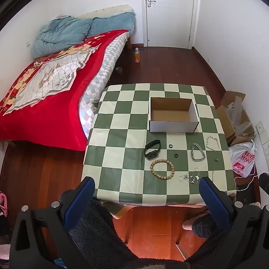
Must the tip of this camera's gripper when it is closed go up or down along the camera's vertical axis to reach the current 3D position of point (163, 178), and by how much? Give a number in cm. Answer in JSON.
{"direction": "down", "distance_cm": 10.5}

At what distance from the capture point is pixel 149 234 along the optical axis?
0.62 metres

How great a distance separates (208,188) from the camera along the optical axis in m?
0.08

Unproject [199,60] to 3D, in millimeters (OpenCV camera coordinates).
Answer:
(1057, -1276, 1680)

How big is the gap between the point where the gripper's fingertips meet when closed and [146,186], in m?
0.29

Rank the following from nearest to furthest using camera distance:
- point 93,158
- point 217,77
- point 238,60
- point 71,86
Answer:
point 93,158
point 71,86
point 238,60
point 217,77

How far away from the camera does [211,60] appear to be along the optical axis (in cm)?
135.5

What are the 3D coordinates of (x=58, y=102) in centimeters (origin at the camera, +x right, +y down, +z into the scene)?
(-40.8, -17.5, 57.9)

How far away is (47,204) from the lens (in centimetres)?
76.1

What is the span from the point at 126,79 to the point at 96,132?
3.764ft

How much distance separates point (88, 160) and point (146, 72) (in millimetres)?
1431

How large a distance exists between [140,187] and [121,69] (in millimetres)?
1570

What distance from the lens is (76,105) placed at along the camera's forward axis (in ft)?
1.86

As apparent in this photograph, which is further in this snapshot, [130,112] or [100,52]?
[100,52]

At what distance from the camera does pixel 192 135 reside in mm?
466

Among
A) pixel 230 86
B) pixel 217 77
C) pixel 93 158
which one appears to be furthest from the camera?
pixel 217 77

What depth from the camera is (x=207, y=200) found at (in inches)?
3.25

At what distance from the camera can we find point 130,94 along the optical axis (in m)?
0.62

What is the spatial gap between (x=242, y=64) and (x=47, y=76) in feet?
5.95

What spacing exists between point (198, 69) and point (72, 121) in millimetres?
1793

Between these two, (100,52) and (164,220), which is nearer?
(164,220)

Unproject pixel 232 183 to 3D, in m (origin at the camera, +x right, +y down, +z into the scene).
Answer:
(0.358, 0.180, 0.341)

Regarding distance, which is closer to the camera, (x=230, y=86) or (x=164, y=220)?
(x=164, y=220)

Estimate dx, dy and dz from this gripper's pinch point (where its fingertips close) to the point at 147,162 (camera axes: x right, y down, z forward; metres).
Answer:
(0.033, 0.057, 0.300)

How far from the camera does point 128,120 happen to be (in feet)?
1.75

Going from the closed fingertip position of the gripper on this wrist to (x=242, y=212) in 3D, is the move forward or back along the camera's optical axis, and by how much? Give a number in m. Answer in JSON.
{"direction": "back", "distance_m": 0.082}

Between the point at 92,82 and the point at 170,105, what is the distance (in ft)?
1.57
